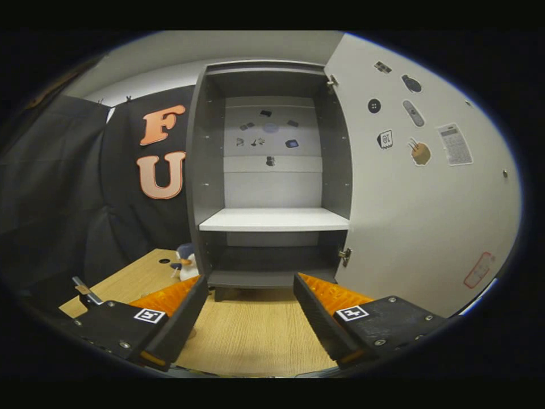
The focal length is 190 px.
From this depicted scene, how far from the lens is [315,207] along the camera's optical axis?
756 mm

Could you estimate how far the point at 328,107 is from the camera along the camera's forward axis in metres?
0.555

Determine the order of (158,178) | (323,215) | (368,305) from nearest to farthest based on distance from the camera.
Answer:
(368,305) → (323,215) → (158,178)

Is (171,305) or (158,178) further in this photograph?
(158,178)

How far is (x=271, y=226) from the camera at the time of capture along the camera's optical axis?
45.3cm

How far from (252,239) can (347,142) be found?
1.936 ft

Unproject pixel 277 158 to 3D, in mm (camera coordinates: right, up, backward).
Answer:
(24, 217, -738)

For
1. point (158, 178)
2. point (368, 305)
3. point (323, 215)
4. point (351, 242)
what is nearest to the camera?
point (368, 305)

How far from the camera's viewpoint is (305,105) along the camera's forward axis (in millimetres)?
724

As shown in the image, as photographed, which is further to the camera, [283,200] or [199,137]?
[283,200]

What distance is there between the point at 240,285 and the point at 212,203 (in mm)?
317

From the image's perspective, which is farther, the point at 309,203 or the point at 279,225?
the point at 309,203

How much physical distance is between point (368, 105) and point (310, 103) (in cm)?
52.1

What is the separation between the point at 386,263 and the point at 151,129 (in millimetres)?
1294

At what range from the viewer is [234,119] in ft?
2.313

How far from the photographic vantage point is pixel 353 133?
393 millimetres

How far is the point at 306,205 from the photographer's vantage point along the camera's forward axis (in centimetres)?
75.8

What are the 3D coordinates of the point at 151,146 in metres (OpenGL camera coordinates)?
(-0.717, 0.414, -0.870)

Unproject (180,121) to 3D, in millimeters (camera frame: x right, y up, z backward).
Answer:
(-519, 566, -863)

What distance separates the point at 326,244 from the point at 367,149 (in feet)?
1.470

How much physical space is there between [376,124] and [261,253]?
0.656 meters

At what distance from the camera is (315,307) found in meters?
0.090

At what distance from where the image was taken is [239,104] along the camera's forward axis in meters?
0.699
